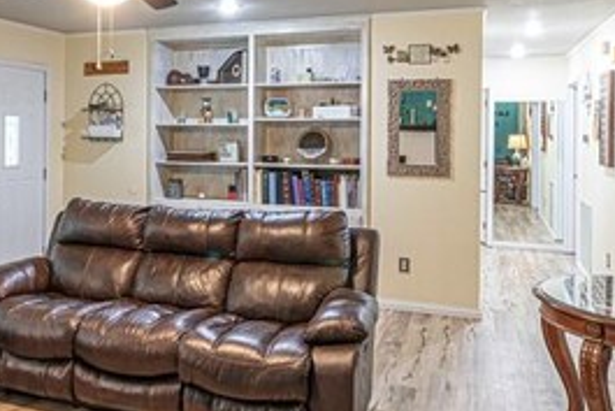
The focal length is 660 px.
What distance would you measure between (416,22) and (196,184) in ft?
8.37

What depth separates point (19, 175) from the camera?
19.0 feet

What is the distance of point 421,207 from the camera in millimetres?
5592

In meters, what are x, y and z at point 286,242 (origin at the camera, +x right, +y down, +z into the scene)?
(-0.14, 0.19, 3.71)

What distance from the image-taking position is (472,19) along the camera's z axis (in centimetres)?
531

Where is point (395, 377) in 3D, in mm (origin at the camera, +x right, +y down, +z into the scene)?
(490, 997, 4164)

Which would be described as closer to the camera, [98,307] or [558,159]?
[98,307]

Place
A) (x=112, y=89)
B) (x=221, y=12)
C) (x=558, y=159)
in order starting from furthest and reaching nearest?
(x=558, y=159)
(x=112, y=89)
(x=221, y=12)

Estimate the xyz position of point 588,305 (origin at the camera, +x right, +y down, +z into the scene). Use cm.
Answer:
(112, 39, 294)

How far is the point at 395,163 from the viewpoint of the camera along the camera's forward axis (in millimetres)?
5587

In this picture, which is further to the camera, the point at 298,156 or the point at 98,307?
the point at 298,156

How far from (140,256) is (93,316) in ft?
2.13

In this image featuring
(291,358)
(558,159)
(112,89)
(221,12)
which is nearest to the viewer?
(291,358)

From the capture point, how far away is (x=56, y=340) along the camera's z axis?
10.7ft

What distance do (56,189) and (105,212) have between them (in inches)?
105

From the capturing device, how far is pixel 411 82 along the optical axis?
5.47 metres

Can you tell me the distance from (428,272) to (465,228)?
471mm

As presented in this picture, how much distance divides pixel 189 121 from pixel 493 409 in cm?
370

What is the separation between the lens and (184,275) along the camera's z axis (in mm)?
3764

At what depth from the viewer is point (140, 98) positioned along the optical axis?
611 cm

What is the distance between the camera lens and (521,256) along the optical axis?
8275mm

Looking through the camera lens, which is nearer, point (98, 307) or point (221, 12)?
point (98, 307)

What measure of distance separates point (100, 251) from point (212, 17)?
8.23ft
